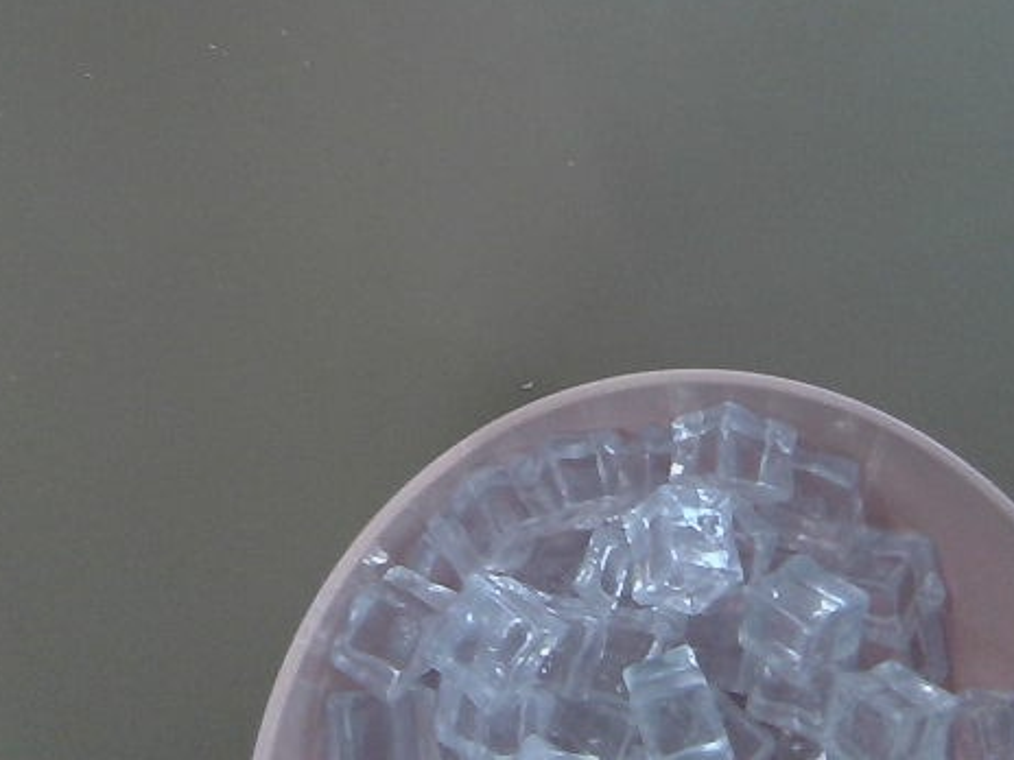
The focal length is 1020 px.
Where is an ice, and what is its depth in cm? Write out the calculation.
Location: (671, 695)
Endpoints: (638, 726), (716, 699)
Span in the image = sqrt((716 - 638)**2 + (726 - 699)**2) = 83 px
Actual span ~ 2.1 cm
Distance = focal length * actual span / span in the image = 1020 * 2.1 / 83 = 25.8 cm
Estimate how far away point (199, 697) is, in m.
0.30
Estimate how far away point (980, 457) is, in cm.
33.2
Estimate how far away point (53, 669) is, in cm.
29.6
